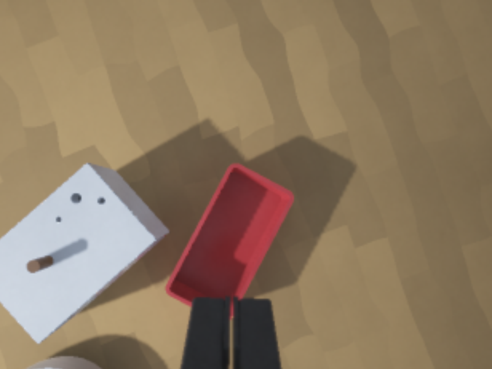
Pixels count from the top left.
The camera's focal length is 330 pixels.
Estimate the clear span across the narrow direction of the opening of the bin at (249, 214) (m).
0.05
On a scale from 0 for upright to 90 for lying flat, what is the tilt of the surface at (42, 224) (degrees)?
90
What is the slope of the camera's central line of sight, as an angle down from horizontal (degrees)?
85
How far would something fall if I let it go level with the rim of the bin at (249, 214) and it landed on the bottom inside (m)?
0.04
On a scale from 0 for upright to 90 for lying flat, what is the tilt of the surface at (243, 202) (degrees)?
90
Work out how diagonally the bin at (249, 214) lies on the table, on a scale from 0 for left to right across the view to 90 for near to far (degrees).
62
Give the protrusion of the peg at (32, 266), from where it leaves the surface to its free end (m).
0.02
